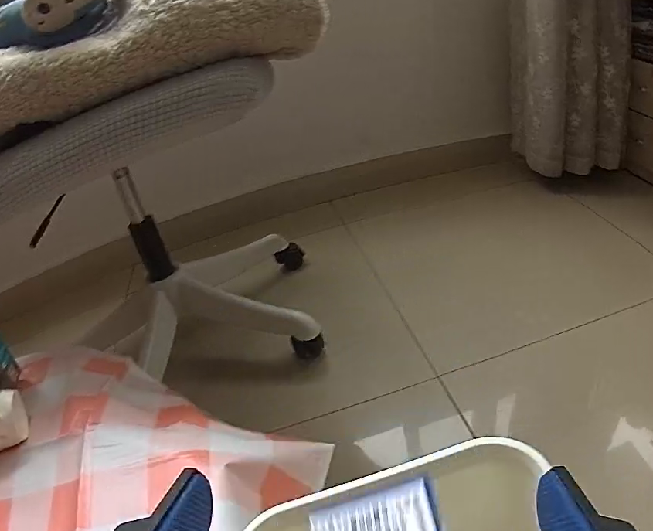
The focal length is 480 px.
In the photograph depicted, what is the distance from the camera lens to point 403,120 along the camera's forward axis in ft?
4.276

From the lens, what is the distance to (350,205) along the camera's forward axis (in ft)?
4.309

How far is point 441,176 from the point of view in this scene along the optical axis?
1.365 meters

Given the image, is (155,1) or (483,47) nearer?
(155,1)

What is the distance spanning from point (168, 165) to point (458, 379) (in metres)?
0.934

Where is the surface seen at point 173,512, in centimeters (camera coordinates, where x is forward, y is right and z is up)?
(8.8, -3.4, -5.1)

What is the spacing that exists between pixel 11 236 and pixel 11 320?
27.7 centimetres

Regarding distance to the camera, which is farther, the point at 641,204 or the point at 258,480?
the point at 641,204

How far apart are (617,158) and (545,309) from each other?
668 millimetres

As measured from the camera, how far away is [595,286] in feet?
2.713

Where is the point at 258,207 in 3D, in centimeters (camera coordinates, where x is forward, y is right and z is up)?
(133.3, -19.2, 16.6)

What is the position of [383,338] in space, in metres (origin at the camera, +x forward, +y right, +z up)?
(0.823, 0.100, -0.128)

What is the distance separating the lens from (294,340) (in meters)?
0.806

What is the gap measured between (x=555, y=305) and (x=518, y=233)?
10.87 inches

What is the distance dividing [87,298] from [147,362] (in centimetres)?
61.8

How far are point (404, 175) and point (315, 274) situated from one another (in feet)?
1.631

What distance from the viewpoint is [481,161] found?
4.532 feet

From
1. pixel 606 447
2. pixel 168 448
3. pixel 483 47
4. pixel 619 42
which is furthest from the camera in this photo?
pixel 483 47

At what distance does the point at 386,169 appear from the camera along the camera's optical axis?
1.351 meters

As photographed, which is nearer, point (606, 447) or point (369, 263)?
point (606, 447)

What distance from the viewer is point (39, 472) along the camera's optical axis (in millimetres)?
365

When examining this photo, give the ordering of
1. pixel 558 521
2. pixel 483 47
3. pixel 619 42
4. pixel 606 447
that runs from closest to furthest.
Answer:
1. pixel 558 521
2. pixel 606 447
3. pixel 619 42
4. pixel 483 47

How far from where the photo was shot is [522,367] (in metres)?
0.697
